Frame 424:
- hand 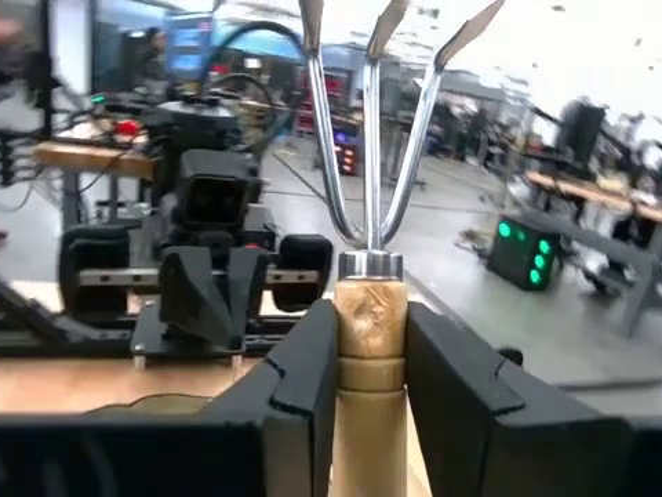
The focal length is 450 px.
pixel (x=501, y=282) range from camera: 356 cm
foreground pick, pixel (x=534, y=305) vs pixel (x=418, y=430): pixel (x=418, y=430)
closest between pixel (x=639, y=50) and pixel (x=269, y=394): pixel (x=269, y=394)
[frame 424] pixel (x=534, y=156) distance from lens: 409 cm
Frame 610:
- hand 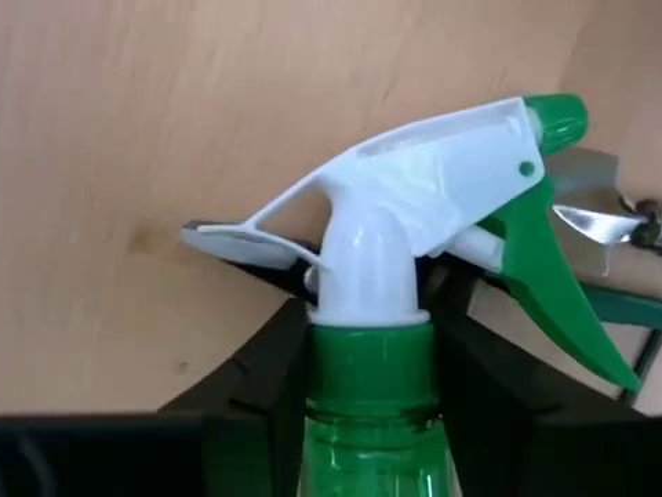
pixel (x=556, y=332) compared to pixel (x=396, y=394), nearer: pixel (x=396, y=394)
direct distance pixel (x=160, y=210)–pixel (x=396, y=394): 7 cm
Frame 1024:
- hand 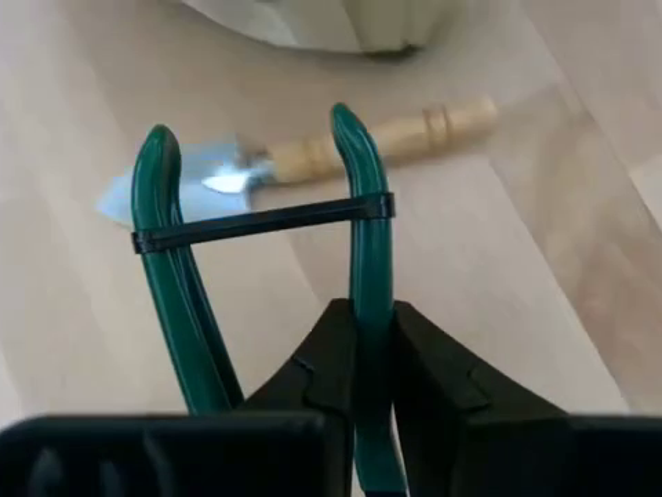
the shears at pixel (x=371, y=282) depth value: 9 cm
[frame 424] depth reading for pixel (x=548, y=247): 338 cm
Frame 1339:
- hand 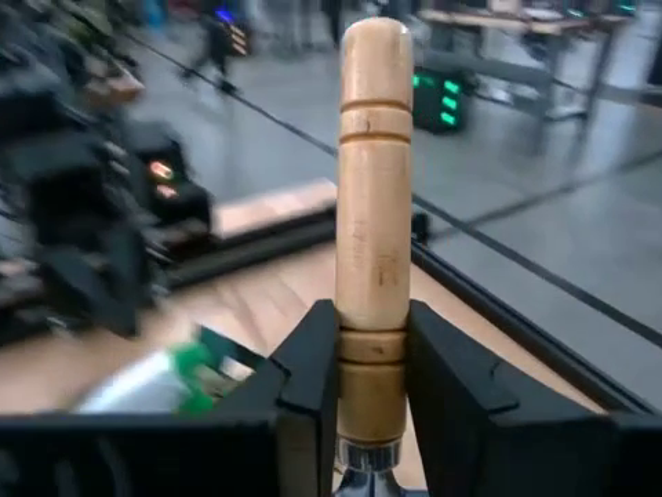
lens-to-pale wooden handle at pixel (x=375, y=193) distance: 10 cm
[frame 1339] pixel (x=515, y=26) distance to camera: 298 cm
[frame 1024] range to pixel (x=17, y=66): 21 cm
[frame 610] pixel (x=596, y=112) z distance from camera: 12 cm
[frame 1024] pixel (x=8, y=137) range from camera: 21 cm
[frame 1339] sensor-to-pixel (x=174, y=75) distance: 513 cm
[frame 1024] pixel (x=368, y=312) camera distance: 9 cm
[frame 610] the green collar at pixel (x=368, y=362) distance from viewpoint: 8 cm
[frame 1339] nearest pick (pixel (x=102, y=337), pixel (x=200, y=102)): pixel (x=102, y=337)
